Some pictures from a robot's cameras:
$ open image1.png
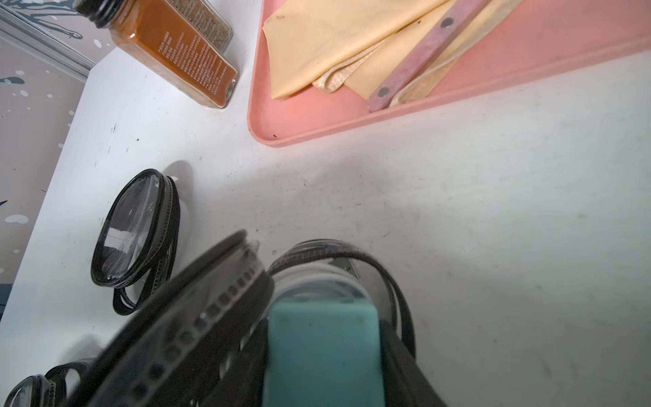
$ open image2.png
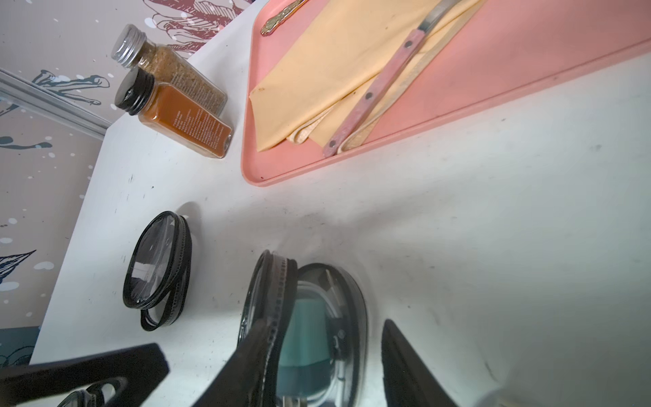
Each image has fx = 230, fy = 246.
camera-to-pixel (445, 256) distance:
0.141 m
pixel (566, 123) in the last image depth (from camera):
0.129 m
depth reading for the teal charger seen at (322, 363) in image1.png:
0.075 m
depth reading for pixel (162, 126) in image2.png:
0.233 m
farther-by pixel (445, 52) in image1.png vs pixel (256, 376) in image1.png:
0.053 m
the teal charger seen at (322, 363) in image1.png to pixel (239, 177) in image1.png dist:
0.155 m
